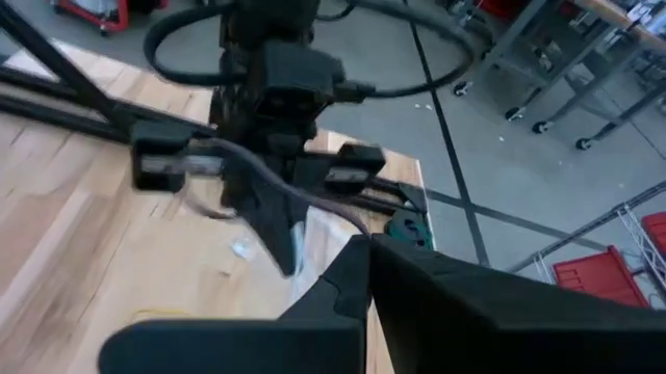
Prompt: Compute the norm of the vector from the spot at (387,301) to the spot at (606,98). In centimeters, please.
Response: 458

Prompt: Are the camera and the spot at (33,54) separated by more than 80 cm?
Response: nope

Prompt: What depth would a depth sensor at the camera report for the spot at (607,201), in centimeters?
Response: 281

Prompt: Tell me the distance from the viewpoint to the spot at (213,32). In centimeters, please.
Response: 203

